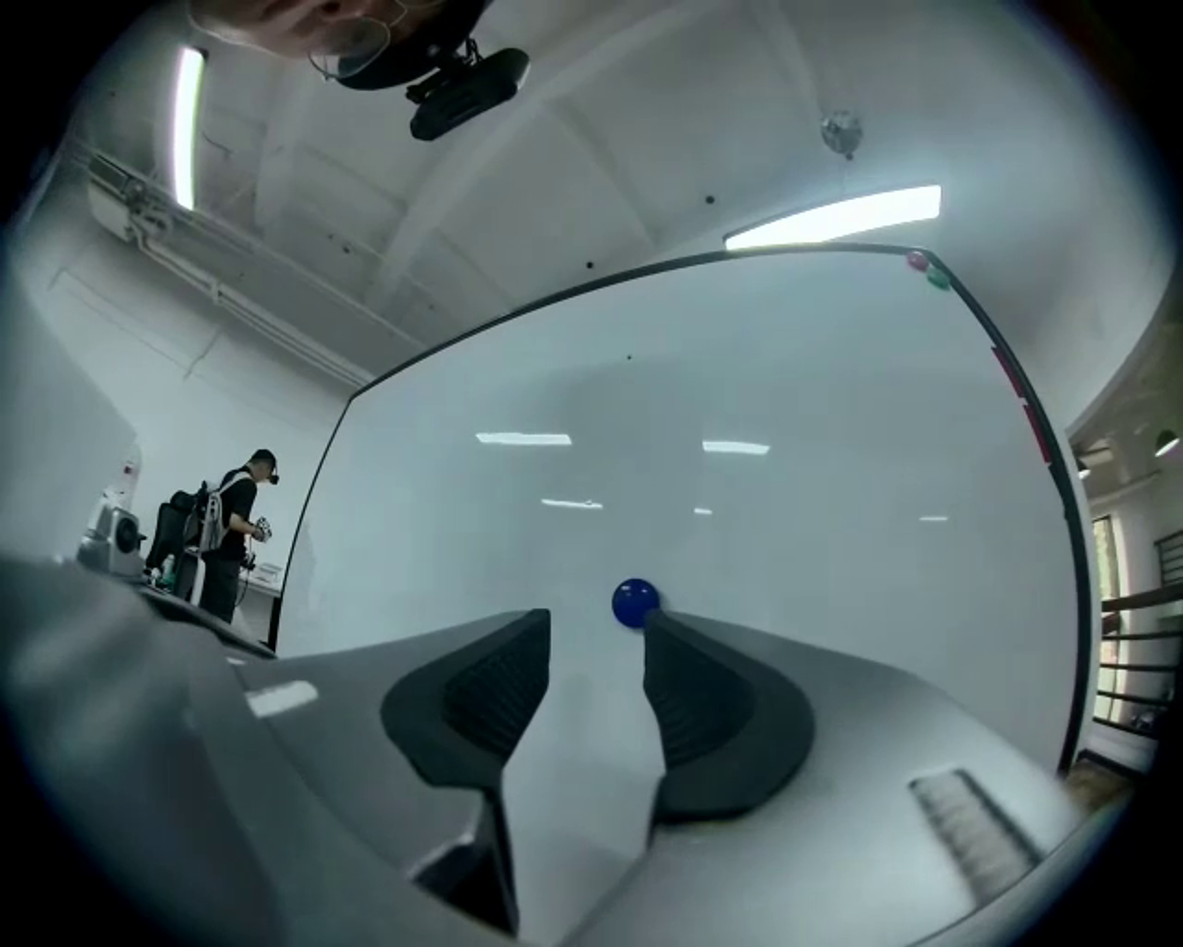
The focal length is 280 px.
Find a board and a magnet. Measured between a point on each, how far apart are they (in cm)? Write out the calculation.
Board: at (740, 498), depth ~ 16.2 cm
Magnet: at (636, 602), depth ~ 15.6 cm
Offset across the image ~ 9.0 cm
Depth offset = 16.2 - 15.6 = 0.6 cm
Total distance = sqrt(offset across the image**2 + depth offset**2) = sqrt(9.0**2 + 0.6**2) = 9.0 cm
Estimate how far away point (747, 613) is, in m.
0.135
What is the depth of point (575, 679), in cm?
15.5
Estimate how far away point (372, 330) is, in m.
2.261
